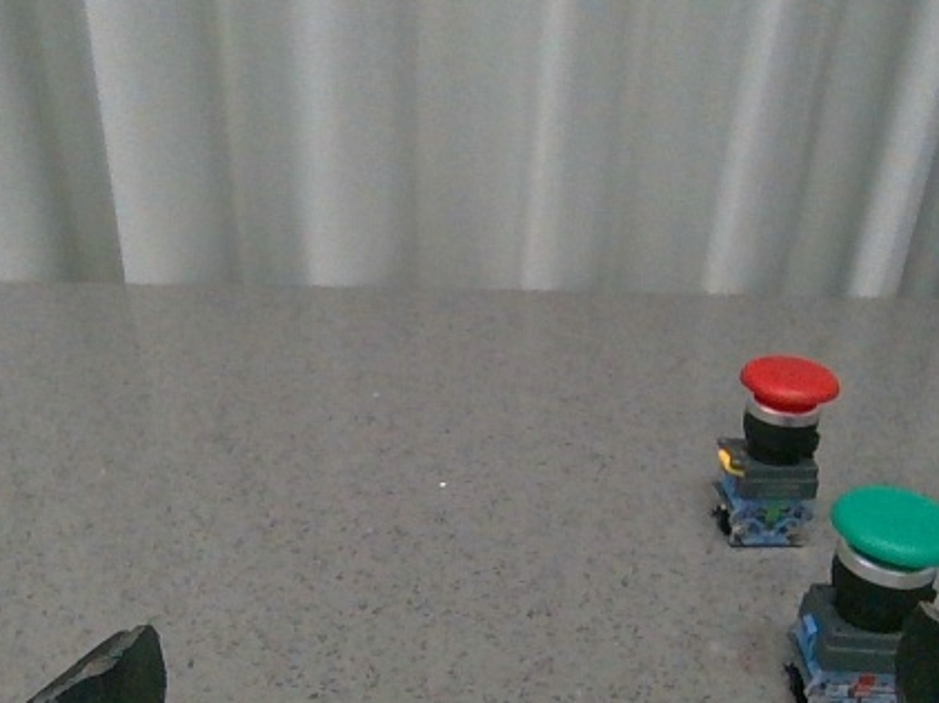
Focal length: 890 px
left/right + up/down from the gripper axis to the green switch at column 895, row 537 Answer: right by 12.8 cm, down by 8.0 cm
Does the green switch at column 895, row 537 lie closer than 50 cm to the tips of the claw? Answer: yes
